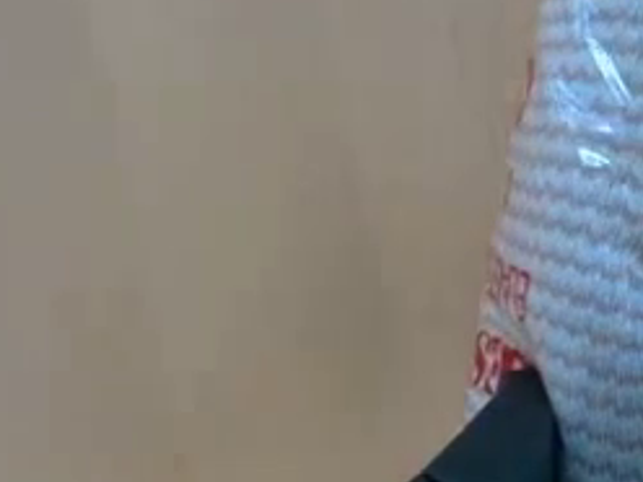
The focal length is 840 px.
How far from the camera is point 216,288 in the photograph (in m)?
0.18

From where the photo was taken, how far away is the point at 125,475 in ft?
0.62

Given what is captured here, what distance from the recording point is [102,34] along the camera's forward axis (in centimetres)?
18.3

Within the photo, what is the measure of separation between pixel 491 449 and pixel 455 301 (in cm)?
9.0

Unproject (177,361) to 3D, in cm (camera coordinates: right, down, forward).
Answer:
(-2.9, 2.5, 18.4)

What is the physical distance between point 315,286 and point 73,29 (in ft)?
0.23

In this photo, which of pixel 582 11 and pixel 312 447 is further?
pixel 312 447

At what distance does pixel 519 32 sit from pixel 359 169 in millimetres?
42

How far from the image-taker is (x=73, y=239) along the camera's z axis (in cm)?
18.8

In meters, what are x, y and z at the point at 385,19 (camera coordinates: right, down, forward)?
(0.013, -0.043, 0.167)

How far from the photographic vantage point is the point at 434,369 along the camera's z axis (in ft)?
0.56

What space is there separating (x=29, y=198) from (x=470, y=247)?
9.1cm

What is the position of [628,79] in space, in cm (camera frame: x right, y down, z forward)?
(3.5, -1.9, 9.1)

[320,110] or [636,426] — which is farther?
[320,110]

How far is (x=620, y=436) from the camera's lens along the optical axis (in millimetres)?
87

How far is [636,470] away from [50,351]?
13.8 centimetres

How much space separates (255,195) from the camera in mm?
177

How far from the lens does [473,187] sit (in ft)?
0.54

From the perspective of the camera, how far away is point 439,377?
6.69 inches

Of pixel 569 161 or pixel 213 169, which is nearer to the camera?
pixel 569 161
